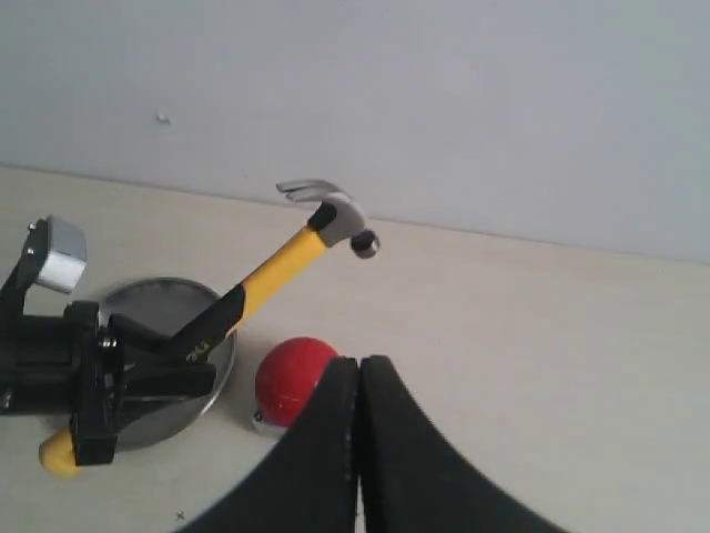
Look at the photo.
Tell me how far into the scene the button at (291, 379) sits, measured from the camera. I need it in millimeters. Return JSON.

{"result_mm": 517}

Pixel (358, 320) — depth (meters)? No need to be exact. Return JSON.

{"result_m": 0.64}

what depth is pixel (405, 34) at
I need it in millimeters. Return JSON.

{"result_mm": 497}

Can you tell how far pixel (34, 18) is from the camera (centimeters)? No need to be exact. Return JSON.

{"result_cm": 60}

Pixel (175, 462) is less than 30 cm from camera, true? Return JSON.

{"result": false}

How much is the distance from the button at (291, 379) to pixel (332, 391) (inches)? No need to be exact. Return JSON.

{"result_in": 17}

